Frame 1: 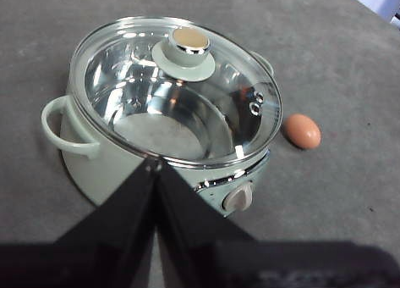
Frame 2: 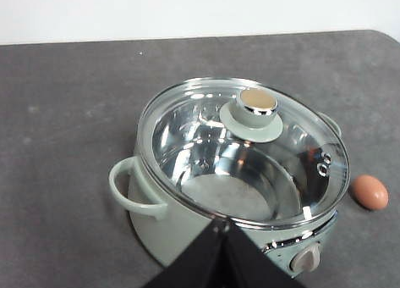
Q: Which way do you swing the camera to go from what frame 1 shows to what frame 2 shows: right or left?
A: Left.
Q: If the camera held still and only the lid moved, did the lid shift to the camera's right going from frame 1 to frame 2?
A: Yes.
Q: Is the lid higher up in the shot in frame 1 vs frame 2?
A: Yes.
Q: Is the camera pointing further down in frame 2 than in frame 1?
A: No.
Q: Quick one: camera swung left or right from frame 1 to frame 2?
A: Left.
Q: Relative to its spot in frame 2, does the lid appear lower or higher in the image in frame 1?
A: Higher.
